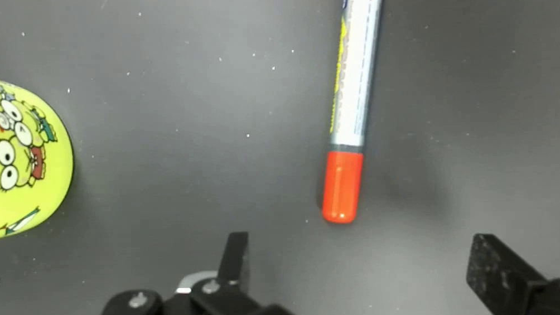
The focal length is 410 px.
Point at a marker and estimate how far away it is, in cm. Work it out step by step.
Pixel: (355, 81)
Opposite edges: (332, 107), (367, 111)
Size in pixels = sqrt((367 - 332)^2 + (111 - 107)^2) = 35 px
Physical size: about 1.8 cm
Distance = focal length * physical size / size in pixels = 410 * 1.8 / 35 = 21.1 cm
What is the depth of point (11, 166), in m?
0.18
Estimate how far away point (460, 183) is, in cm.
22.2
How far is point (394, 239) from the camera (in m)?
0.23
